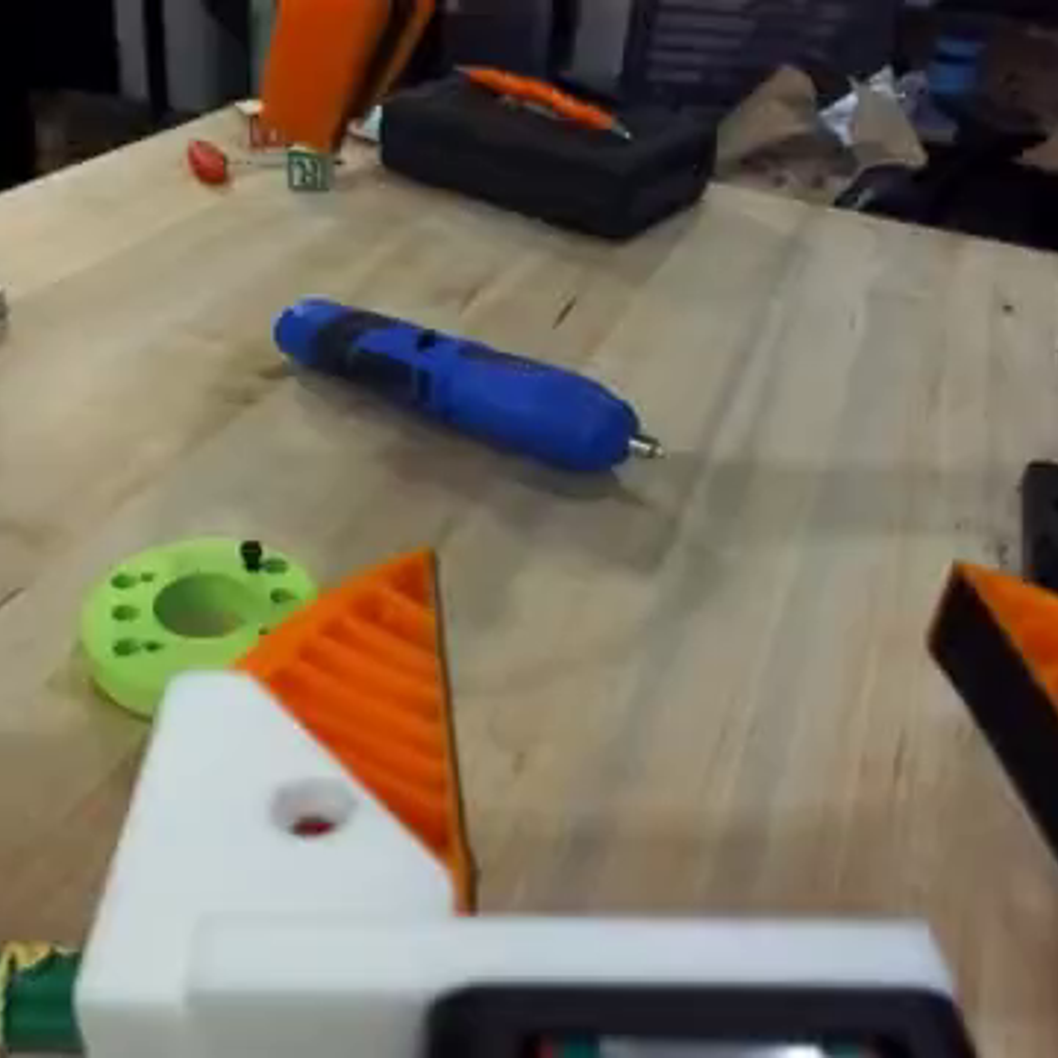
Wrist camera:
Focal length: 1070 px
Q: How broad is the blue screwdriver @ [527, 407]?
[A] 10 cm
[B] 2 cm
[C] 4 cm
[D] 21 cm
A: [C]
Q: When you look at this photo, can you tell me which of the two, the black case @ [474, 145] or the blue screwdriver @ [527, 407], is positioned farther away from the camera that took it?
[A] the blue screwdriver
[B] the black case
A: [B]
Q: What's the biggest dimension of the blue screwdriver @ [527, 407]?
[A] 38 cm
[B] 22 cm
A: [B]
